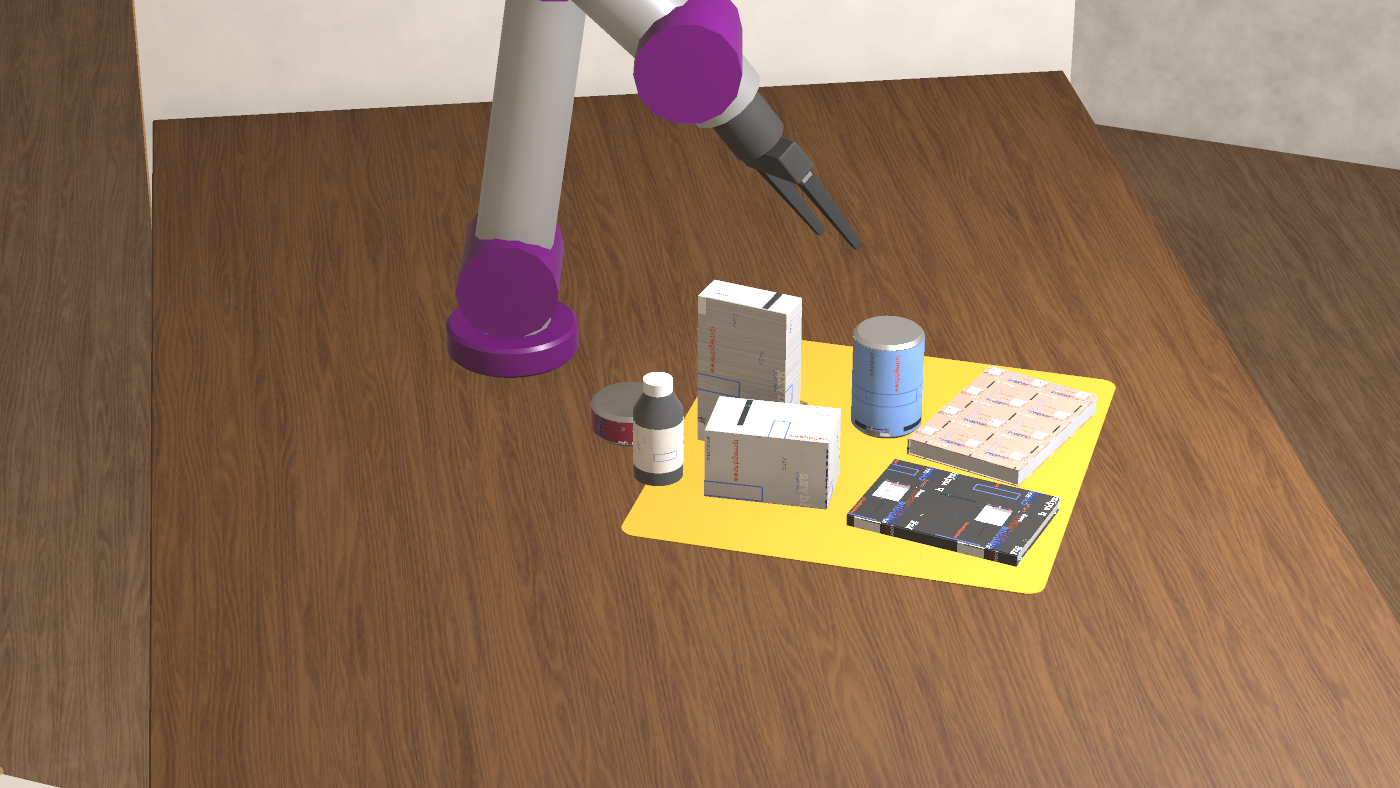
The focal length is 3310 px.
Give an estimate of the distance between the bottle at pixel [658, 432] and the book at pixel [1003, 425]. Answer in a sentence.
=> Measured in 3D, the distance from the bottle at pixel [658, 432] to the book at pixel [1003, 425] is 1.2 feet.
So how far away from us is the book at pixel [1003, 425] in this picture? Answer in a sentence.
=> Relative to the camera, the book at pixel [1003, 425] sits at a depth of 11.3 feet.
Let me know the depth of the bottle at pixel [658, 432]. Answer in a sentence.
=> The depth of the bottle at pixel [658, 432] is 10.9 feet.
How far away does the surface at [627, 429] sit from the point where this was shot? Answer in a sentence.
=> The surface at [627, 429] sits 11.2 feet from the camera.
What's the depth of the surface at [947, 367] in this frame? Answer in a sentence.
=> The distance from the camera to the surface at [947, 367] is 11.8 feet.
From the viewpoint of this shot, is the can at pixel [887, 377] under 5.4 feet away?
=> no
